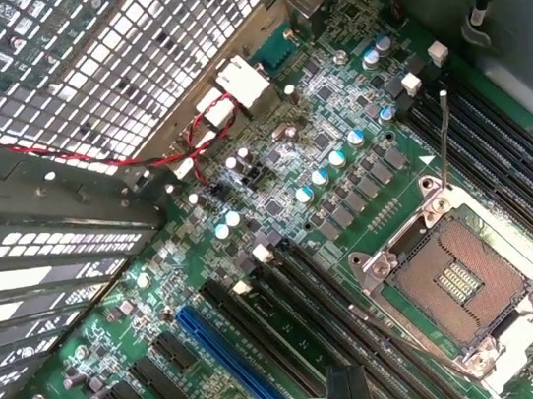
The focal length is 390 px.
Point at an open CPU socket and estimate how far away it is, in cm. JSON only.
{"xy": [454, 280], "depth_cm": 20.6}
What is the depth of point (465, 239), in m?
0.205
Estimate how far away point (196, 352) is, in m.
0.223
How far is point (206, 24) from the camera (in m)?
0.165
